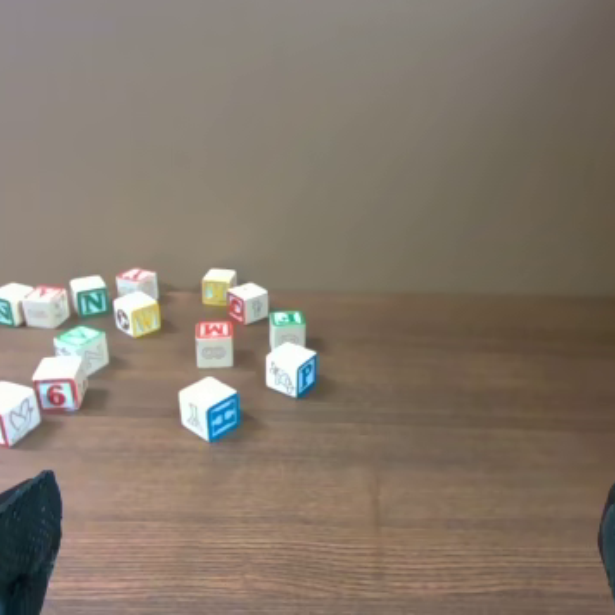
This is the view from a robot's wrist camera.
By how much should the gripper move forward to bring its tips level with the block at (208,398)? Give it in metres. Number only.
0.258
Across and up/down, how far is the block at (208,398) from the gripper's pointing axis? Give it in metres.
left 0.088 and down 0.153
